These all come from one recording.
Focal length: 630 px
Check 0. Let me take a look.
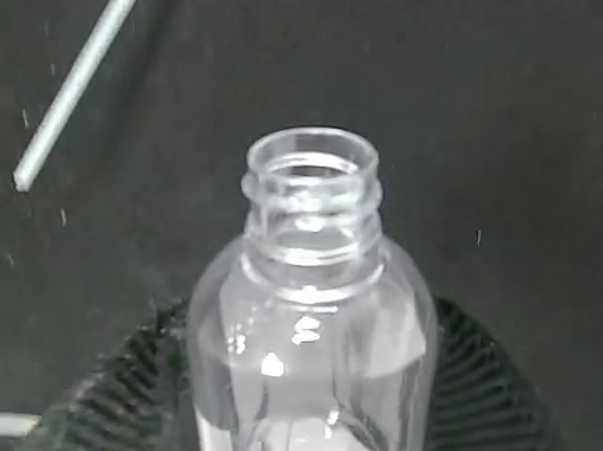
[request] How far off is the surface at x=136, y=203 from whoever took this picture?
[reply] The z-distance from the camera to the surface at x=136, y=203 is 204 millimetres.
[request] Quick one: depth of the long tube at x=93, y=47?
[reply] In this image, the depth of the long tube at x=93, y=47 is roughly 188 millimetres.
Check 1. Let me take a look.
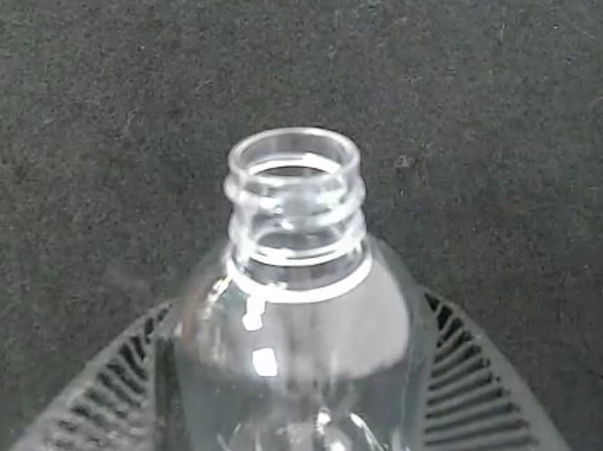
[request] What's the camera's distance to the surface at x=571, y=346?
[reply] Along the camera's viewing axis, the surface at x=571, y=346 is 188 millimetres out.
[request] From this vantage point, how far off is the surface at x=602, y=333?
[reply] The distance from the camera to the surface at x=602, y=333 is 188 millimetres.
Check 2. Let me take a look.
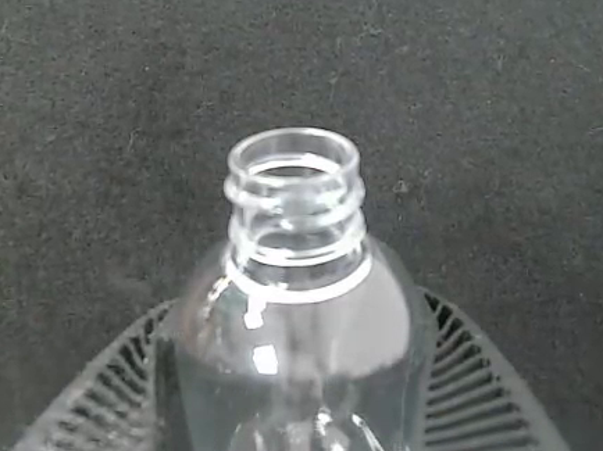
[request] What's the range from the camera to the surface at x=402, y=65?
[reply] The z-distance from the camera to the surface at x=402, y=65 is 232 millimetres.
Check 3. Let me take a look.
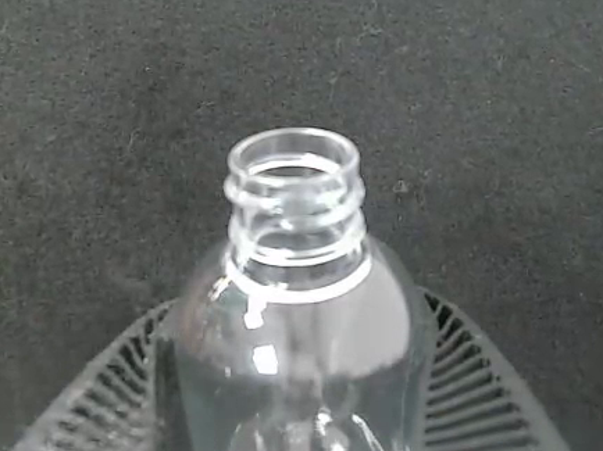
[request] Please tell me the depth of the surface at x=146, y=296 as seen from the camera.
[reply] The distance from the camera to the surface at x=146, y=296 comes out to 204 millimetres.
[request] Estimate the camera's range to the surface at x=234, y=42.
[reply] The image puts the surface at x=234, y=42 at a depth of 240 millimetres.
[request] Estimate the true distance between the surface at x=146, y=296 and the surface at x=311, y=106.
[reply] Going straight from the surface at x=146, y=296 to the surface at x=311, y=106 covers 89 millimetres.
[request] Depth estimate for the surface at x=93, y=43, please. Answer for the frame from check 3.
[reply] The range from the camera to the surface at x=93, y=43 is 242 millimetres.
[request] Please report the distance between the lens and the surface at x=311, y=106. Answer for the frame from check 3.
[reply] In camera coordinates, the surface at x=311, y=106 has a depth of 228 millimetres.
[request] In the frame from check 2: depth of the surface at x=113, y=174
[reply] The range from the camera to the surface at x=113, y=174 is 221 millimetres.
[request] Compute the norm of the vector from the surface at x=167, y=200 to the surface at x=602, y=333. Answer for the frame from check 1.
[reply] A straight line from the surface at x=167, y=200 to the surface at x=602, y=333 would be 143 millimetres long.
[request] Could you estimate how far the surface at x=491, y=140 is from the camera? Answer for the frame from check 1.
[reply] From the look of it, the surface at x=491, y=140 is 212 millimetres from the camera.
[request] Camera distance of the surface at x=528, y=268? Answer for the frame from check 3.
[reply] The surface at x=528, y=268 is at a depth of 201 millimetres.
